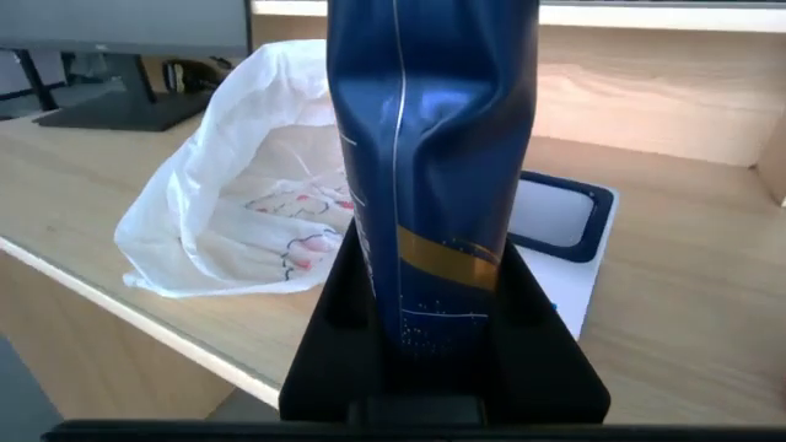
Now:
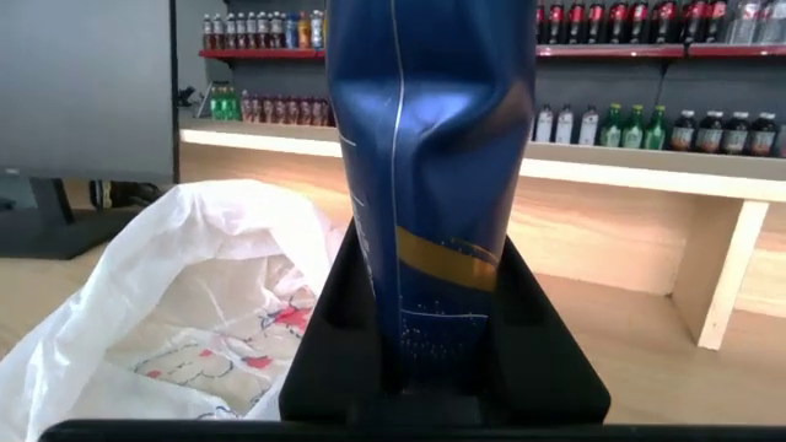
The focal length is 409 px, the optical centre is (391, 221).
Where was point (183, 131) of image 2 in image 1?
[256, 3]
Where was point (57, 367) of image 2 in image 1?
[192, 189]
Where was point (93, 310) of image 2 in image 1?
[208, 150]
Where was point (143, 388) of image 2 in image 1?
[257, 218]
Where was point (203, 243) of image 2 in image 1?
[286, 107]
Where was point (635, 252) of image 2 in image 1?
[721, 120]
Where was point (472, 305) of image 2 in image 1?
on the gripper
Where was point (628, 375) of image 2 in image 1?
[703, 226]
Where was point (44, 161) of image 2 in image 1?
[126, 37]
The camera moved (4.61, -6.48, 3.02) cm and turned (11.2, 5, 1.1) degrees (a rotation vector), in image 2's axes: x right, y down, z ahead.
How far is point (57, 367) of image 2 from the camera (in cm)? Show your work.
Match in image 1: (192, 189)
Lens distortion: small
Without the rotation = (192, 189) rotated by (-11.2, -5, -1.1) degrees = (145, 274)
Disparity in y = 274 - 367 = -93 px
Pixels from centre = 274 - 221 = 53 px
Depth = (focal length · move down - pixels from centre · move ahead) / disparity = (409 · (-6.48) - 53 · 3.02) / (-93) = (-2650.32 - 160.06) / (-93) = -2810.38 / (-93) = 30.2 cm
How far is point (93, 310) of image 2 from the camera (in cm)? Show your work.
Match in image 1: (208, 150)
Lens distortion: small
Without the rotation = (208, 150) rotated by (-11.2, -5, -1.1) degrees = (166, 233)
Disparity in y = 233 - 310 = -77 px
Pixels from centre = 233 - 221 = 12 px
Depth = (focal length · move down - pixels from centre · move ahead) / disparity = (409 · (-6.48) - 12 · 3.02) / (-77) = (-2650.32 - 36.24) / (-77) = -2686.56 / (-77) = 34.9 cm
